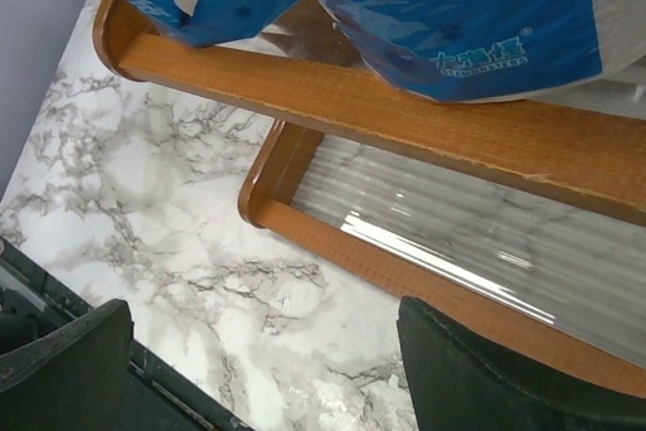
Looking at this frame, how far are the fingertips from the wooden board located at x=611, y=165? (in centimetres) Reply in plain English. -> The fingertips are 9.5 centimeters from the wooden board located at x=611, y=165.
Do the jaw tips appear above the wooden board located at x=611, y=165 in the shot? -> No.
